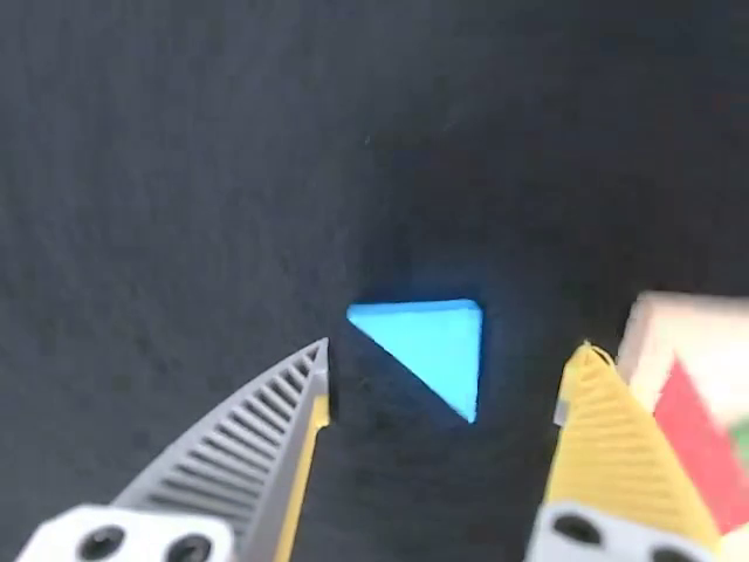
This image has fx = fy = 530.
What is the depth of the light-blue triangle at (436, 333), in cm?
13.1
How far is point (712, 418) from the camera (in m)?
0.14
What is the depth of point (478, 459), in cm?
15.5
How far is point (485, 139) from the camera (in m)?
0.12
